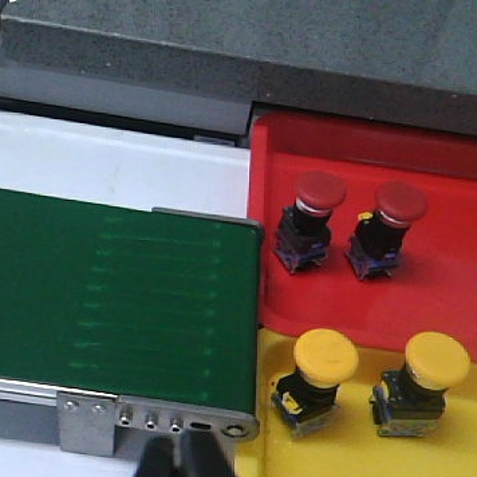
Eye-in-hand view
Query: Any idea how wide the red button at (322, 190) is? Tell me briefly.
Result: Side to side, the width of the red button at (322, 190) is about 3.6 centimetres.
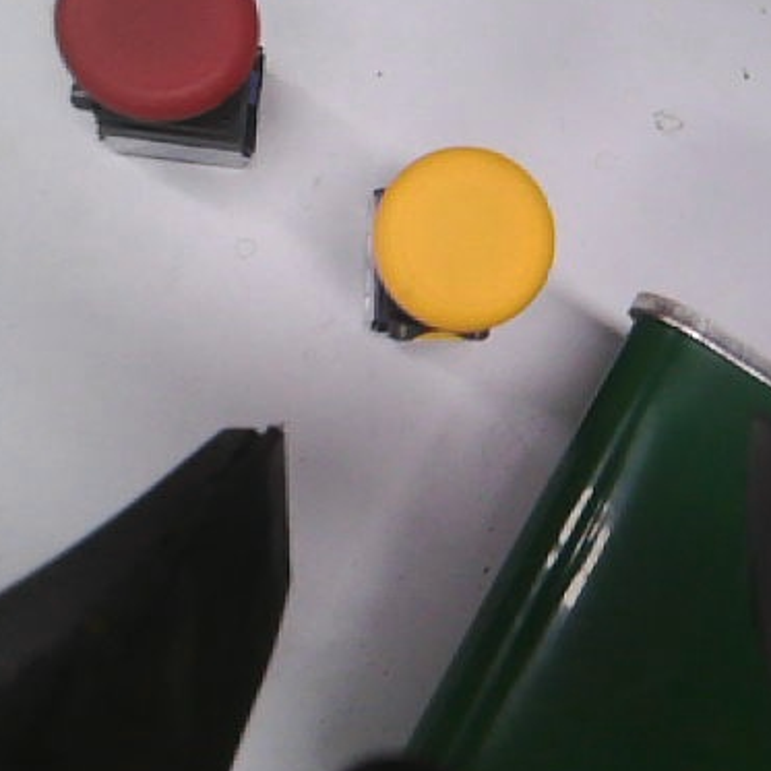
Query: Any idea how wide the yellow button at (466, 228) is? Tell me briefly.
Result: Side to side, the width of the yellow button at (466, 228) is about 3.7 centimetres.
